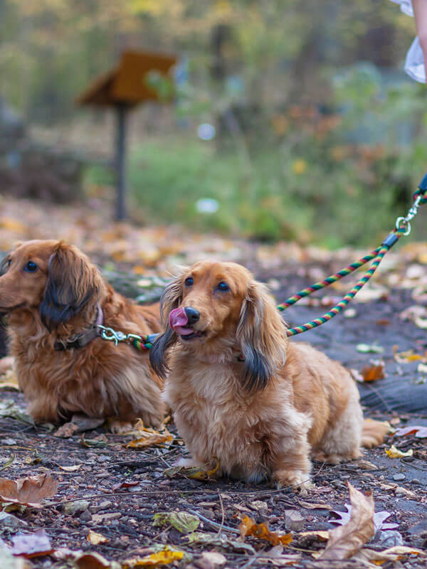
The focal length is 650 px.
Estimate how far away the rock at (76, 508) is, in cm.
236.9
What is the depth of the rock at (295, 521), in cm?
229.7
